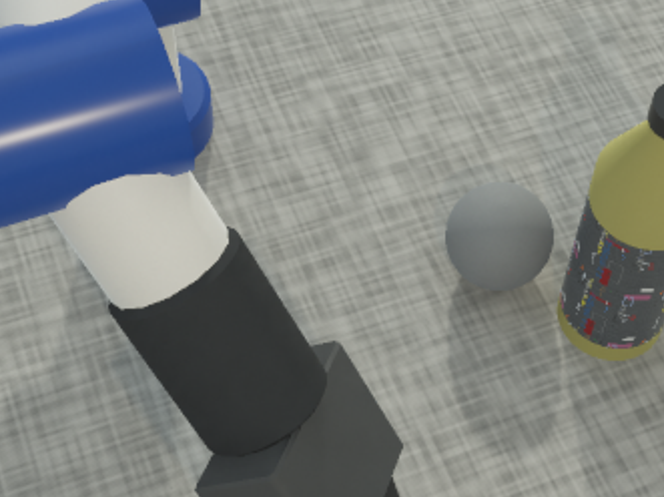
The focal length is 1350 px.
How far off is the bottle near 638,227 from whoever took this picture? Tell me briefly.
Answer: 70.0 cm.
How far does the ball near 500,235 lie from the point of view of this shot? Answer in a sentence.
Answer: The camera is 79.0 cm from the ball near 500,235.
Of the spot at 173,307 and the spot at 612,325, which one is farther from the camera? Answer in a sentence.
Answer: The spot at 612,325 is farther.
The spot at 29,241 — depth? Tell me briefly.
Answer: 85.9 cm from the camera.
